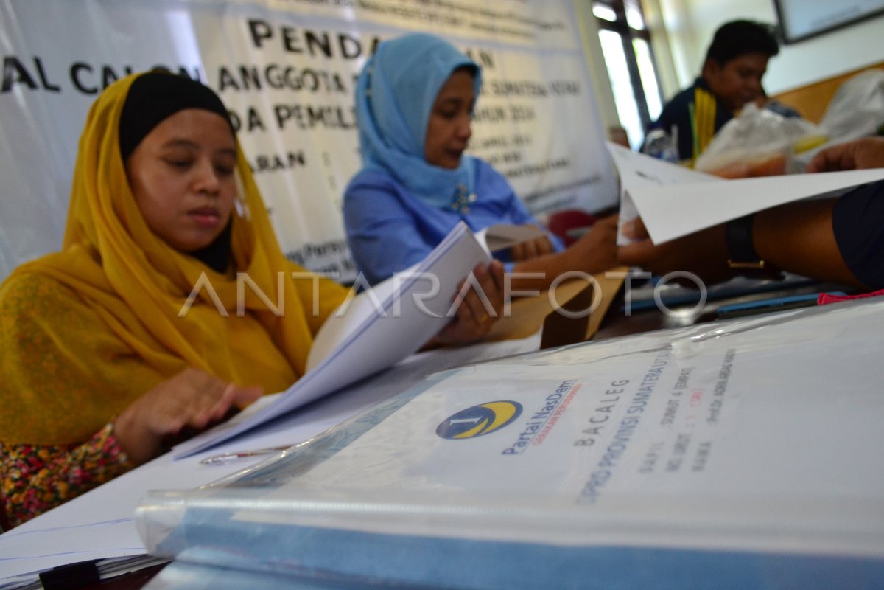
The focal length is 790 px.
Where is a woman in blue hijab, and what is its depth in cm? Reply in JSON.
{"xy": [434, 169], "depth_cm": 146.1}
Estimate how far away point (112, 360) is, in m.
0.84
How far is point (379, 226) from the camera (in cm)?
133.4
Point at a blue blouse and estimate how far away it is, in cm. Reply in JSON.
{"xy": [416, 220], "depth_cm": 143.0}
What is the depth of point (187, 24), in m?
1.40
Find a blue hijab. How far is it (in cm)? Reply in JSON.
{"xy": [407, 114], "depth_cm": 146.2}
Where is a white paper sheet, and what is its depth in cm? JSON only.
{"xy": [372, 333], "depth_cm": 68.5}
